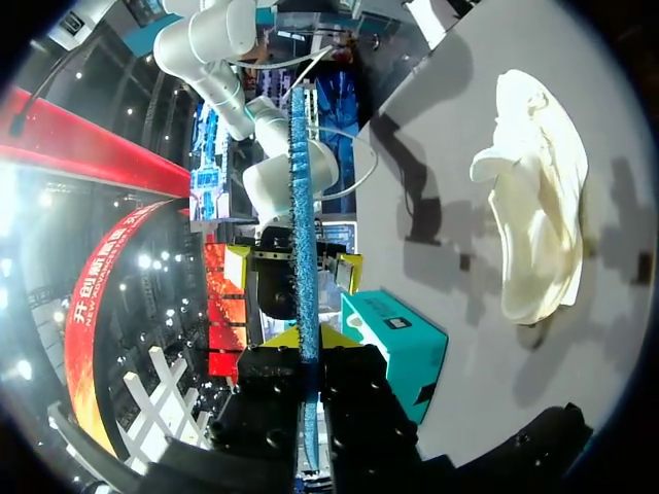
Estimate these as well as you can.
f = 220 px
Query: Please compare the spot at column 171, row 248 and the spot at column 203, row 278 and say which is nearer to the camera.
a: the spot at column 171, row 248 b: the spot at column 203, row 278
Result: a: the spot at column 171, row 248
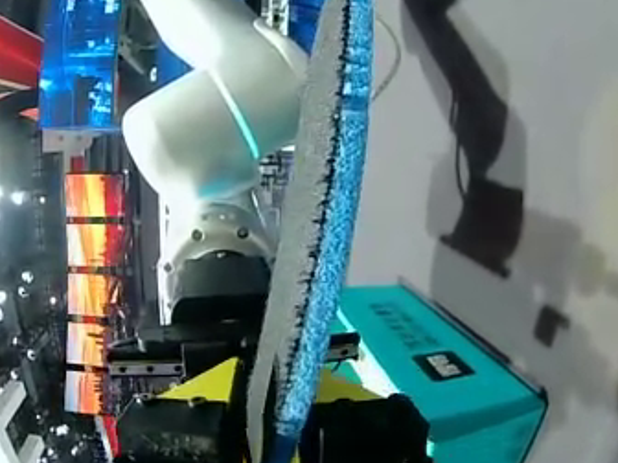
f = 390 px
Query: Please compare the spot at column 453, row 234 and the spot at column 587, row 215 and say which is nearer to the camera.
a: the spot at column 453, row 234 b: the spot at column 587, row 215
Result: b: the spot at column 587, row 215
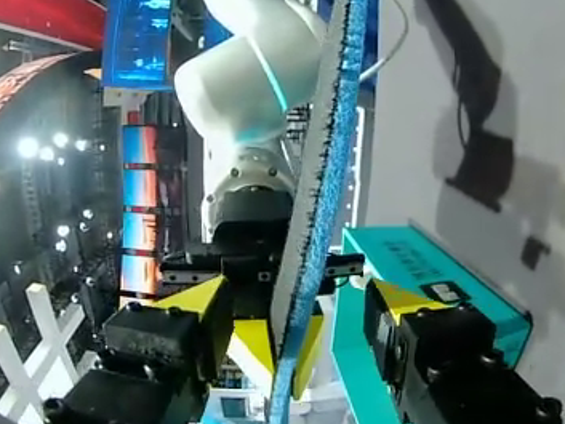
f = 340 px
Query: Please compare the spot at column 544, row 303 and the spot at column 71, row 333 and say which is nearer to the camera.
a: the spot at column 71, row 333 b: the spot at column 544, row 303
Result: b: the spot at column 544, row 303
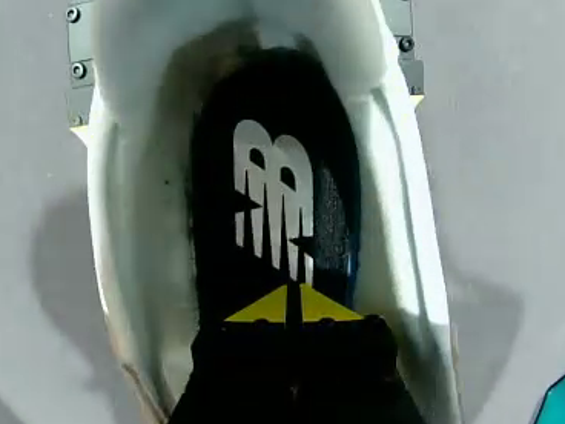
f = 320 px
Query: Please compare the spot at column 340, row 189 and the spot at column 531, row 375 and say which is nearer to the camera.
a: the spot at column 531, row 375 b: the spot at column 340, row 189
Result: b: the spot at column 340, row 189
